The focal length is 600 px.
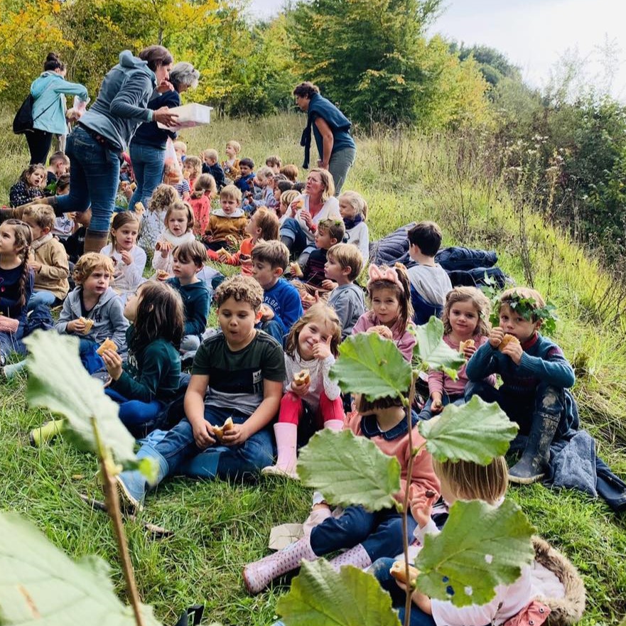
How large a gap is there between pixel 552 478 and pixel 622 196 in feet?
28.8

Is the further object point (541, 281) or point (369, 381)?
point (541, 281)

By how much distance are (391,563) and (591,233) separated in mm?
8426

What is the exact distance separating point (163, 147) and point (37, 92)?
2.80m

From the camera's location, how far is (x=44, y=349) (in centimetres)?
34

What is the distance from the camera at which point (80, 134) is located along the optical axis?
178 inches

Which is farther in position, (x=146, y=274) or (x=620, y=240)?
(x=620, y=240)

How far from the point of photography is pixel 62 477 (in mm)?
2953

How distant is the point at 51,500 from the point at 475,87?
28.3 metres

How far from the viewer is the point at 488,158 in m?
9.98

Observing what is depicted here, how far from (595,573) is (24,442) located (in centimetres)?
283

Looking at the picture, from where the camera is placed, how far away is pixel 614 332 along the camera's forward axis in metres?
5.15

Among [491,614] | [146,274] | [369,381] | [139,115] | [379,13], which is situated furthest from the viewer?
[379,13]

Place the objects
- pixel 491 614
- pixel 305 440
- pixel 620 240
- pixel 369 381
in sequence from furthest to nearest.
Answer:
pixel 620 240, pixel 305 440, pixel 491 614, pixel 369 381

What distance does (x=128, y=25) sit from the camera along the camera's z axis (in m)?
12.5

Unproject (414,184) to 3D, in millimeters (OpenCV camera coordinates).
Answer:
(1698, -2155, 9997)

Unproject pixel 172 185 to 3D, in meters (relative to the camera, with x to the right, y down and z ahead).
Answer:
(-1.71, -1.55, 7.18)

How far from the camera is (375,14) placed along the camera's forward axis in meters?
17.4

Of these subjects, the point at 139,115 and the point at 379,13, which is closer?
the point at 139,115

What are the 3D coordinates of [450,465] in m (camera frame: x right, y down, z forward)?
(0.49, 0.55, 2.20)

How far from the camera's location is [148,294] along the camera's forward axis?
3.62 meters

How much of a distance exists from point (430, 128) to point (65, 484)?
17.0 metres

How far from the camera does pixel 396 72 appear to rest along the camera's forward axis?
17777mm
